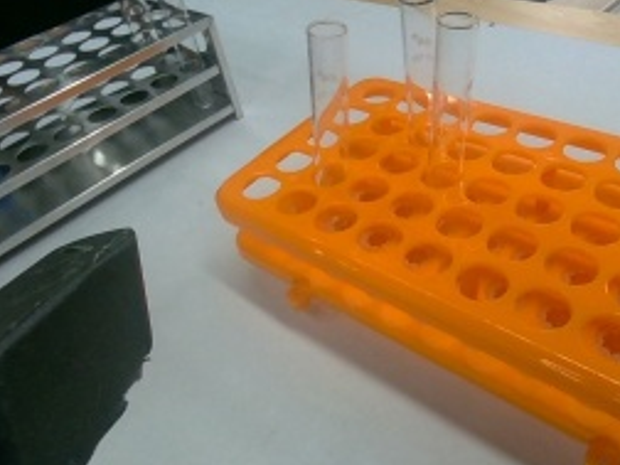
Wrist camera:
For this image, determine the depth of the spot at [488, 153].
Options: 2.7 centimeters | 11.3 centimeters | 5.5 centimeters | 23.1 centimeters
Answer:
23.1 centimeters
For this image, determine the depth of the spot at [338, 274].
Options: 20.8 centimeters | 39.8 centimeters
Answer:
20.8 centimeters
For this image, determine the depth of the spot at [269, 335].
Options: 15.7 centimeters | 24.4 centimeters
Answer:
24.4 centimeters
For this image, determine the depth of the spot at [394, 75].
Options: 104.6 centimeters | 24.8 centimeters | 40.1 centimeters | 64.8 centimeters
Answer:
40.1 centimeters
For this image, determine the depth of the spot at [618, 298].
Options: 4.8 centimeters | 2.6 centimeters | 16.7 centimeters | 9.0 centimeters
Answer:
16.7 centimeters
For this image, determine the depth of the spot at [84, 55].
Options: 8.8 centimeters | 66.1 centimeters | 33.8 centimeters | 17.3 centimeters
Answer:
33.8 centimeters
